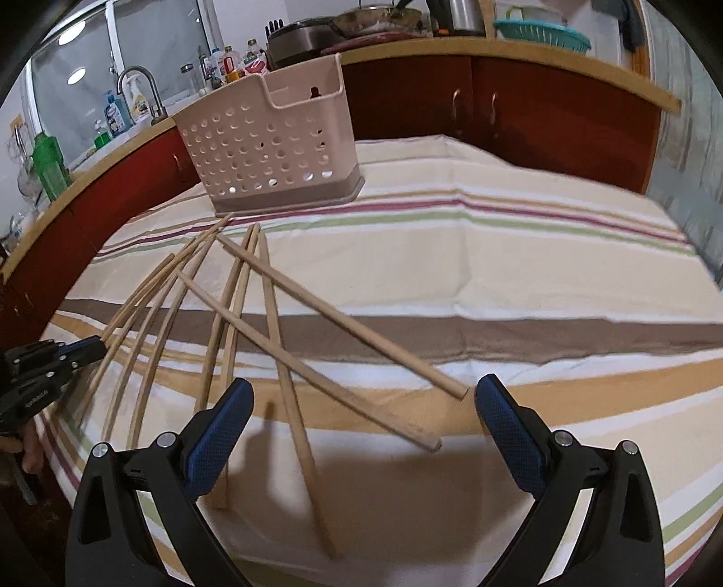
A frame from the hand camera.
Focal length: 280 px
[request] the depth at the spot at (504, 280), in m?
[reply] The camera is 0.155 metres from the spot at (504, 280).
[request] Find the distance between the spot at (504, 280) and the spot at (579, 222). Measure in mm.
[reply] 126 millimetres or so.
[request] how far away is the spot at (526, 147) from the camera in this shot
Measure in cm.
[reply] Estimated at 40.8 centimetres.
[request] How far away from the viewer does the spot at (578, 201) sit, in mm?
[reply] That's 207 millimetres.
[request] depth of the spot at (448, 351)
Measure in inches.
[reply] Its depth is about 5.2 inches.
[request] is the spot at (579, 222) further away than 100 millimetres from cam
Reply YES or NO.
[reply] YES
